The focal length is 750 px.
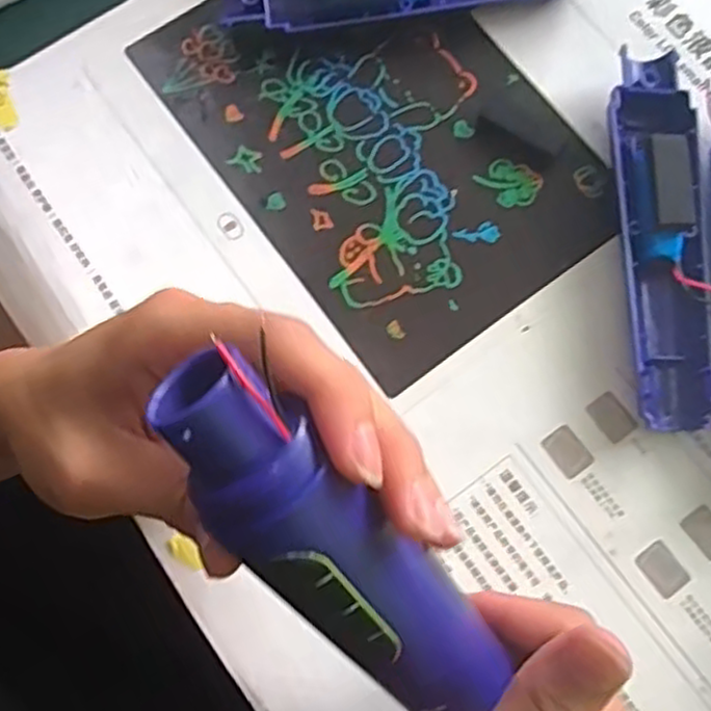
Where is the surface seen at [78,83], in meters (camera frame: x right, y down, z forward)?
(-0.130, -0.127, 0.359)

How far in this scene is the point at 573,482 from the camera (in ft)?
0.999

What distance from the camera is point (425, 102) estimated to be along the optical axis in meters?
0.351

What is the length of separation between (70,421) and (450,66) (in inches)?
9.72

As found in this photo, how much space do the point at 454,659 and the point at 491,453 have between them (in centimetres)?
11.4

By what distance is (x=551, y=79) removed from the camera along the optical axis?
0.350 meters

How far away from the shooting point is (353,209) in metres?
0.339

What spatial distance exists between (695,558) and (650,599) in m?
0.025

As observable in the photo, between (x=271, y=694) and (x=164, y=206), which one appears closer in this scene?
(x=271, y=694)

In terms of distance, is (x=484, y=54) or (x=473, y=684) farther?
(x=484, y=54)

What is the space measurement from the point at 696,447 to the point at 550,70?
18.6cm

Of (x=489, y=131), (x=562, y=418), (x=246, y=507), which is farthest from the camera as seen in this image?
(x=489, y=131)

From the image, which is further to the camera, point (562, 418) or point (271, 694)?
point (562, 418)

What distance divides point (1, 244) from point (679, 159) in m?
0.301

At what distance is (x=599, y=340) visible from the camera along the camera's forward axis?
0.321m

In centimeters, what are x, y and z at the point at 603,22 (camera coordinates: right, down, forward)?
(11.9, -15.9, 35.7)

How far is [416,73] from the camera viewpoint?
13.99 inches

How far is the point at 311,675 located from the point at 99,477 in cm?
12.9

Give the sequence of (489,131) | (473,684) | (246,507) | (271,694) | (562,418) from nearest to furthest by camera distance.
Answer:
(246,507)
(473,684)
(271,694)
(562,418)
(489,131)

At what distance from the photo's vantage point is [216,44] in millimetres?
362

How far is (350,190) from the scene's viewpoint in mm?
341

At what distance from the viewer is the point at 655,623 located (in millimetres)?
289

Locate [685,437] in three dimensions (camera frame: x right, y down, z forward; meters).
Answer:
(0.139, 0.034, 0.307)
